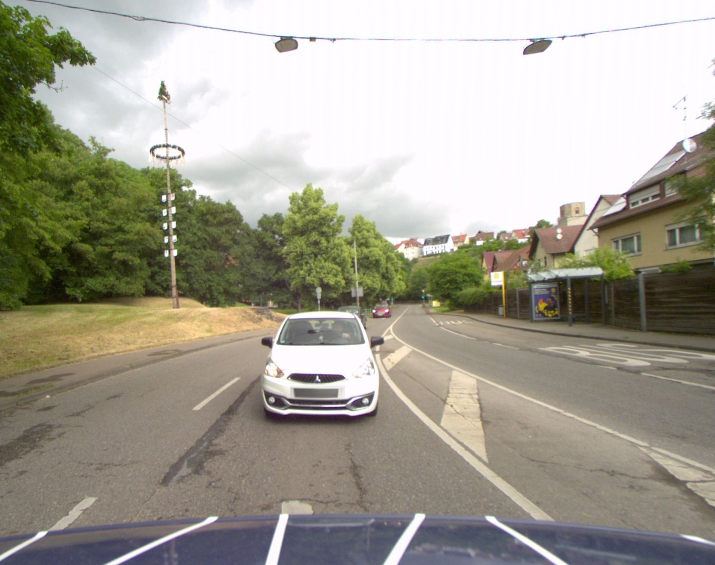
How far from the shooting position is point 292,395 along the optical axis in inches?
199

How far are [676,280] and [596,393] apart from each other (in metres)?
9.45

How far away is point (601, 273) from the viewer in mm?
20562

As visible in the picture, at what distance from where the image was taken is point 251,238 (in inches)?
2416

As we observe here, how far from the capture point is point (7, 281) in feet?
26.5

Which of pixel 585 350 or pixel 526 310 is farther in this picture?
pixel 526 310

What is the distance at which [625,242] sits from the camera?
3342 centimetres

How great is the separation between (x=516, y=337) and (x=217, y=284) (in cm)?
4769

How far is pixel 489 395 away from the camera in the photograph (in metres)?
7.66

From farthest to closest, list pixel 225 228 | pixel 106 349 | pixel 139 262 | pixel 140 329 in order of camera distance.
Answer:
pixel 225 228 > pixel 139 262 > pixel 140 329 > pixel 106 349

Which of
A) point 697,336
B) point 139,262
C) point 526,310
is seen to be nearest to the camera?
point 697,336

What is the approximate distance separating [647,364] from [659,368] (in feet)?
1.94

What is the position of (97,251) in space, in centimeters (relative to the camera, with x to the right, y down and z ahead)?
(-2501, -309, 3494)

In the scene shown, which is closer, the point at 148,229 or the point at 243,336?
the point at 243,336

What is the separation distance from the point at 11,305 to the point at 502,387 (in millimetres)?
24254

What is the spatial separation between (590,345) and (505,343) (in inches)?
108

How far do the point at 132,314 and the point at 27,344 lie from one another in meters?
13.6

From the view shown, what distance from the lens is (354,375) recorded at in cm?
527

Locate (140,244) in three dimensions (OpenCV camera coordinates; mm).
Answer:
(-24098, -4339, 41256)

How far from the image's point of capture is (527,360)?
12.3m

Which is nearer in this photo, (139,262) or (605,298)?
(605,298)

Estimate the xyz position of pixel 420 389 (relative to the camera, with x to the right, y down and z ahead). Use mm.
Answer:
(1151, 2122, 8146)

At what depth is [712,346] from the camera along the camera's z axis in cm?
1271
